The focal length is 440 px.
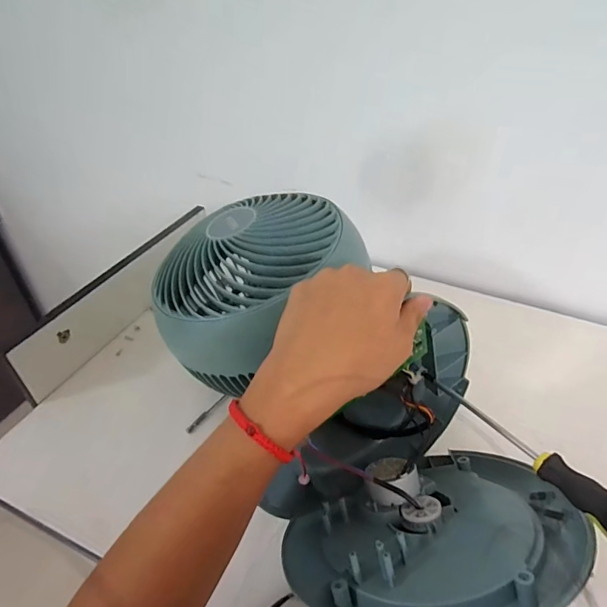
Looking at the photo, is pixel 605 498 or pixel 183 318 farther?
pixel 183 318

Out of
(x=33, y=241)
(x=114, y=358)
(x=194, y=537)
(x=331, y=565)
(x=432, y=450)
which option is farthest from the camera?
(x=33, y=241)

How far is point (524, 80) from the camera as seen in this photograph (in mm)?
918

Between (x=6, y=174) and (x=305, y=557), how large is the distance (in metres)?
1.32

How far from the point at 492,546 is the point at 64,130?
1.42 metres

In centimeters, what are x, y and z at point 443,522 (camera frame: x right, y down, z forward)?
(11.7, 18.2, 34.9)

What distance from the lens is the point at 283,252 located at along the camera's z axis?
43.6 centimetres

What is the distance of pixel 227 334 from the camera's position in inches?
16.20

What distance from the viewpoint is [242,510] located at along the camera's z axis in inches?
10.14

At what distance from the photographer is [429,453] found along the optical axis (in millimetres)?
474

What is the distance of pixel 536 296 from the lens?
3.575ft

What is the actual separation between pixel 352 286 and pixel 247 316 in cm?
14.0

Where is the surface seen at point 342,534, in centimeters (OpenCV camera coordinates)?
(3.4, 19.6, 35.6)

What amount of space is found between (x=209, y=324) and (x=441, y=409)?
264 mm

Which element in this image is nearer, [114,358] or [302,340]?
[302,340]

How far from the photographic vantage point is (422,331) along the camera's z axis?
1.225ft

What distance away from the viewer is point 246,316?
40.2 centimetres

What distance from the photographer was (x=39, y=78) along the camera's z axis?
119.4cm

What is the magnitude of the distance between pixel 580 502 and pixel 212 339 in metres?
0.32

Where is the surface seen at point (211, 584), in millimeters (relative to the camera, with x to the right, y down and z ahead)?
(-58, 178, 265)

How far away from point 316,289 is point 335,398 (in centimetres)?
7.8

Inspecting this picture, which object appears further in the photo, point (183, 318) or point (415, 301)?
point (183, 318)

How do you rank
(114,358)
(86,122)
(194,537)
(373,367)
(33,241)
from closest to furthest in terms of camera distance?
(194,537) → (373,367) → (114,358) → (86,122) → (33,241)
